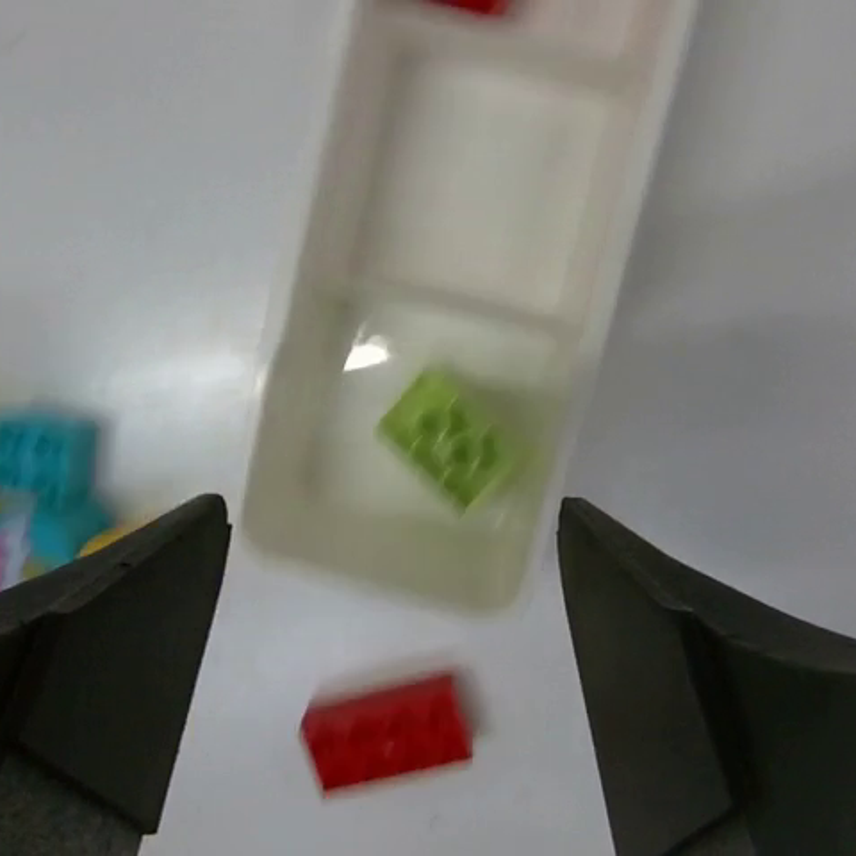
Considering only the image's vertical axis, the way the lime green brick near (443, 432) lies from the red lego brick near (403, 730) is up.
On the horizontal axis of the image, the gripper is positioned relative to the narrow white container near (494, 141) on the left.
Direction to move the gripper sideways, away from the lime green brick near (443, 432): left.
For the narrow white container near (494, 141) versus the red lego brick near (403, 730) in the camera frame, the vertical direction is up.
